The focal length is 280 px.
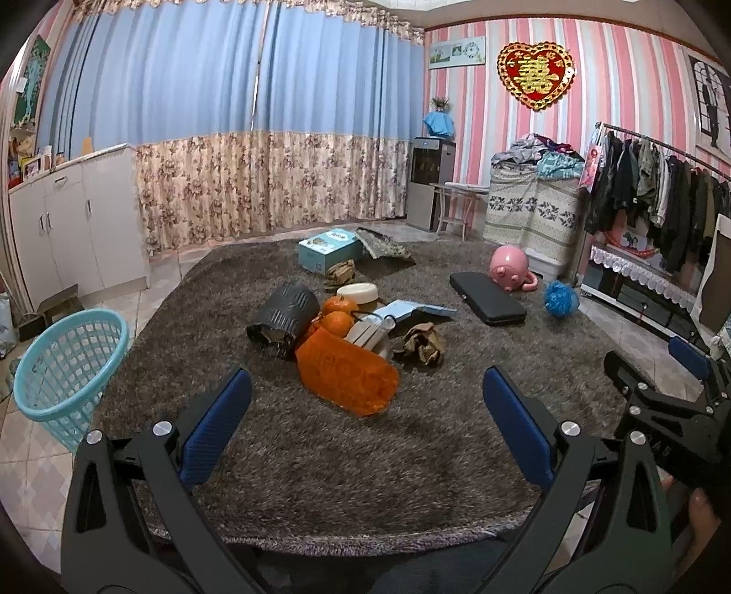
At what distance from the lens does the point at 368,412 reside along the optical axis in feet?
0.759

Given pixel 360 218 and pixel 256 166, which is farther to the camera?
pixel 360 218

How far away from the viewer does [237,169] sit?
2034 millimetres

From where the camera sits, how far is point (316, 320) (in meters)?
0.310

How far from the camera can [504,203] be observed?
6.668ft

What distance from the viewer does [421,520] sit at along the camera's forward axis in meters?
0.144

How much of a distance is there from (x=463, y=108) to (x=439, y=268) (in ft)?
9.436

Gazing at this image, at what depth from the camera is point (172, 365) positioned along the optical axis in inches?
10.16

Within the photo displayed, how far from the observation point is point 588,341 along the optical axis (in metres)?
0.329

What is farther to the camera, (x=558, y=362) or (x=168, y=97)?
(x=168, y=97)

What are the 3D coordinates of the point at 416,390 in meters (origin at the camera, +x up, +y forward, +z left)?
(-0.098, 0.267, -0.051)

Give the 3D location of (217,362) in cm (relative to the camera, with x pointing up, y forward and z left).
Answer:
(-7.8, 27.7, 16.4)

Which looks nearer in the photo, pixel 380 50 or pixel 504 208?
pixel 504 208

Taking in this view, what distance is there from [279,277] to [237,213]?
2.071m

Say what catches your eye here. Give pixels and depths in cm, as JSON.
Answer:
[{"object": "orange bag", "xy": [347, 377], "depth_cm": 24.0}, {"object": "oranges", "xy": [337, 315], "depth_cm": 32.0}]

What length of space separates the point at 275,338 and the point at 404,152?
3.079 metres

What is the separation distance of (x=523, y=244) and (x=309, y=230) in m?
1.918

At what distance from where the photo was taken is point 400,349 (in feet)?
1.064
